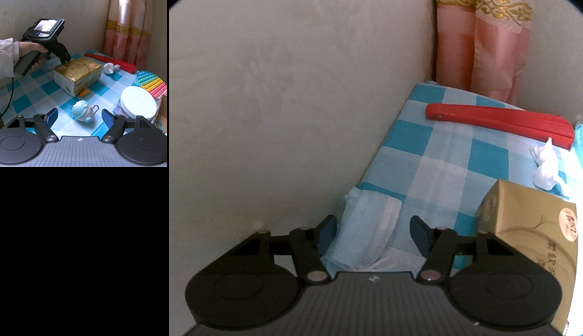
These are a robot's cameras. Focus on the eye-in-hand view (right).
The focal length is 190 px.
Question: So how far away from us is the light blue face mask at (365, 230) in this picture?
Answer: 0.153 meters

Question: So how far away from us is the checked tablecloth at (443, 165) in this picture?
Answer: 0.216 meters

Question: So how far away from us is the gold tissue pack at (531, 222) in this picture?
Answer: 0.101 meters

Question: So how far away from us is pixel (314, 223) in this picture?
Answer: 0.159 meters

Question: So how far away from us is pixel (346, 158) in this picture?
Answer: 0.179 meters

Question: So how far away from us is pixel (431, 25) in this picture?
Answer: 0.323 meters

